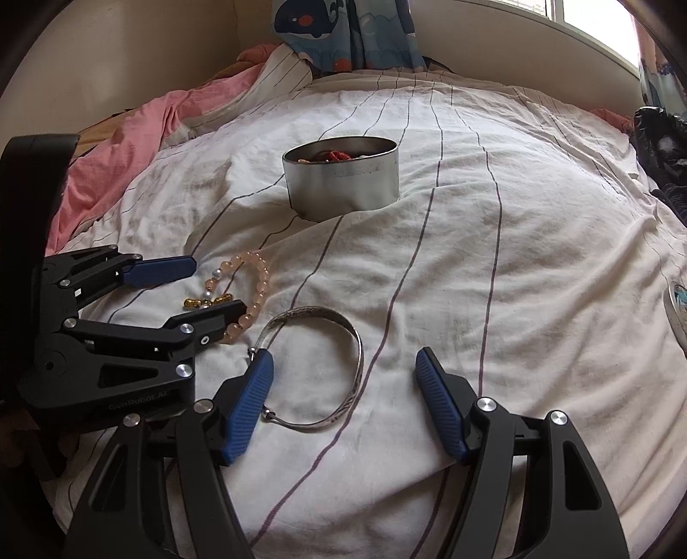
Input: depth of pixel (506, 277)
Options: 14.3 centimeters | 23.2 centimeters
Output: 14.3 centimeters
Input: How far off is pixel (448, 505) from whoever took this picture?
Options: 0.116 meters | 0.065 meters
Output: 0.065 meters
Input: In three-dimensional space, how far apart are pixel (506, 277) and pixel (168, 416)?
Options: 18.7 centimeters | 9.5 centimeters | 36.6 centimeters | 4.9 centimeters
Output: 18.7 centimeters
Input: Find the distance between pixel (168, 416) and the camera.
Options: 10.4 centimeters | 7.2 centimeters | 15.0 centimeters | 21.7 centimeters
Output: 7.2 centimeters
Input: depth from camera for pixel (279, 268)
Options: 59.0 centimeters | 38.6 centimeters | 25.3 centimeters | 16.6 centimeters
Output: 16.6 centimeters
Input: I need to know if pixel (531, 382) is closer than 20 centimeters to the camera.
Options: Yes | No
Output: Yes
